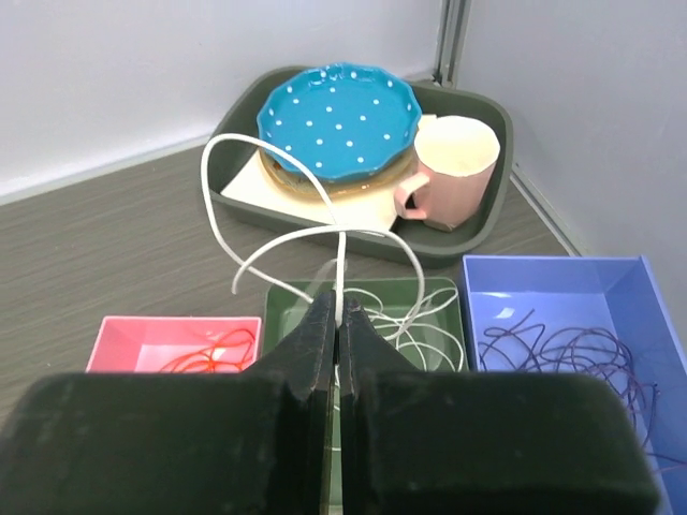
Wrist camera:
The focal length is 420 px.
[INFO] the pink mug located at (456, 147) end-to-end length (centimeters): 12.2
[INFO] estimated depth of the dark tray located at (437, 249) (centimeters): 41.6
[INFO] width across the pink mug located at (456, 147) (centimeters): 7.2
[INFO] estimated depth of the pink mug located at (456, 147) (centimeters): 41.6
[INFO] distance camera to the pink box located at (132, 343) (centimeters): 42.3
